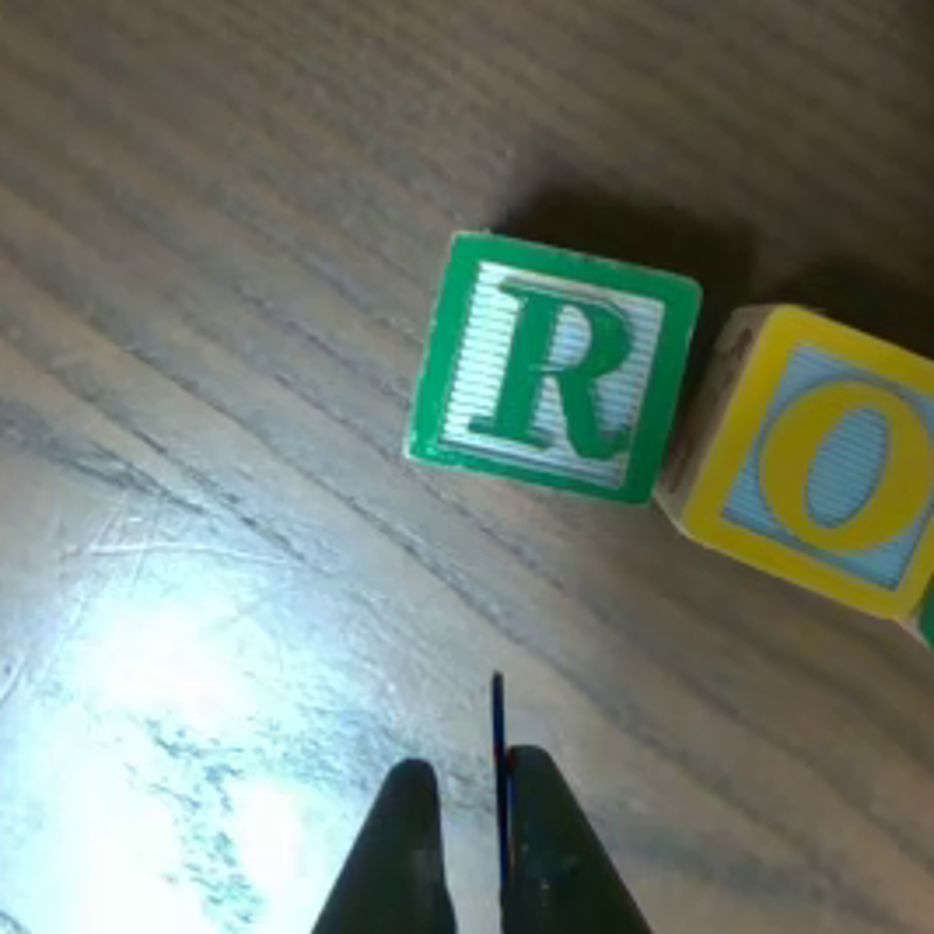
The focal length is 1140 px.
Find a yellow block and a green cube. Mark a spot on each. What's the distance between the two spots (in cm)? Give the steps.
Yellow block: pixel (827, 460), depth ≈ 13.1 cm
Green cube: pixel (564, 323), depth ≈ 13.3 cm
Offset across the image ≈ 3.4 cm
Depth offset = 13.3 - 13.1 = 0.2 cm
Total distance = sqrt(offset across the image^2 + depth offset^2) = sqrt(3.4^2 + 0.2^2) = 3.4 cm
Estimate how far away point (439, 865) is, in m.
0.075
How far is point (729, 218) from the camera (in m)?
0.159
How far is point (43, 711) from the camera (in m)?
0.175
